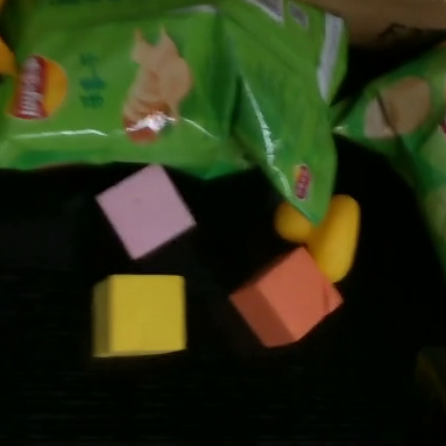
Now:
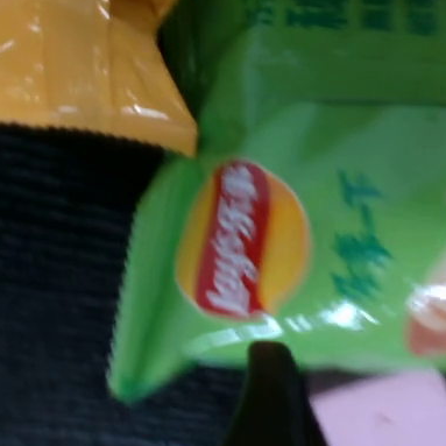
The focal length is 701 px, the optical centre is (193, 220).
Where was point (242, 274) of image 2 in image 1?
[36, 99]
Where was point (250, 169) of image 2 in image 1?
[36, 57]
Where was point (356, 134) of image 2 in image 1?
[86, 38]
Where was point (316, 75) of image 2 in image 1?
[64, 19]
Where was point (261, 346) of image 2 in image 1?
on the gripper
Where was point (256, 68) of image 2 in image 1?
[35, 21]
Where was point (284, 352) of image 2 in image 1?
on the gripper
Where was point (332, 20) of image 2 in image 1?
out of view
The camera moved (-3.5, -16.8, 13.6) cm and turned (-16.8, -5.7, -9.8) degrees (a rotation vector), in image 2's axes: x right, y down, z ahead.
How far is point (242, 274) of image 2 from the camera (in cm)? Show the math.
Same point in image 1: (36, 99)
Lens distortion: small
Without the rotation = (36, 99) rotated by (16.8, 5.7, 9.8) degrees = (139, -148)
Disparity in y = -148 − 274 = -422 px
Pixels from centre = -148 − 220 = -368 px
Depth = (focal length × move down − pixels from centre × move ahead) / disparity = (701 × (-16.8) − (-368) × 13.6) / (-422) = (-11776.8 − (-5004.8)) / (-422) = -6772 / (-422) = 16.0 cm
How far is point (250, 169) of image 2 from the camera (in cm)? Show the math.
Same point in image 1: (36, 57)
Lens distortion: small
Without the rotation = (36, 57) rotated by (16.8, 5.7, 9.8) degrees = (145, -200)
Disparity in y = -200 − 169 = -369 px
Pixels from centre = -200 − 220 = -420 px
Depth = (focal length × move down − pixels from centre × move ahead) / disparity = (701 × (-16.8) − (-420) × 13.6) / (-369) = (-11776.8 − (-5712)) / (-369) = -6064.8 / (-369) = 16.4 cm
